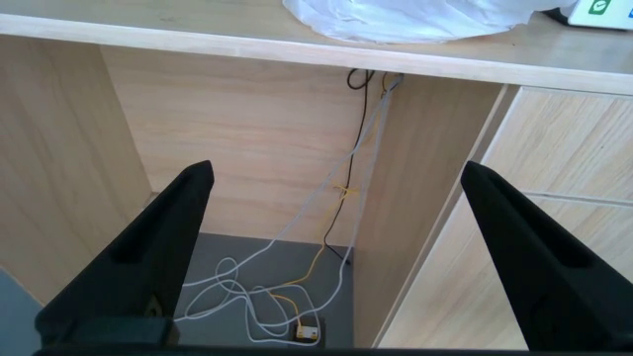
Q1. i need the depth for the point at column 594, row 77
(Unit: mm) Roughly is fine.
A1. 273

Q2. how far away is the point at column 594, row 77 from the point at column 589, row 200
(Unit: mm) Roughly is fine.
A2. 159

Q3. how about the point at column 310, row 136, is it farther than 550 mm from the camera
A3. Yes

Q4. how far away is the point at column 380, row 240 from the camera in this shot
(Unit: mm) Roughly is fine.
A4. 800

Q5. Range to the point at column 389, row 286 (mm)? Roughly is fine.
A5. 686

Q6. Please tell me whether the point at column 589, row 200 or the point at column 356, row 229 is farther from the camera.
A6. point at column 356, row 229

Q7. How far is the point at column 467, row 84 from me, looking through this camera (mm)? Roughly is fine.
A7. 407

